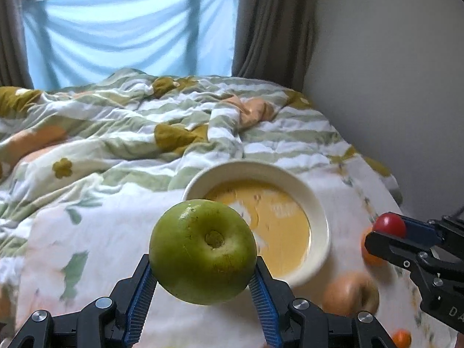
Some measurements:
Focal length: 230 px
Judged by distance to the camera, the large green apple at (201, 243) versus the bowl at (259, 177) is closer.
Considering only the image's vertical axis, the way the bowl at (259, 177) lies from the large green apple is up.
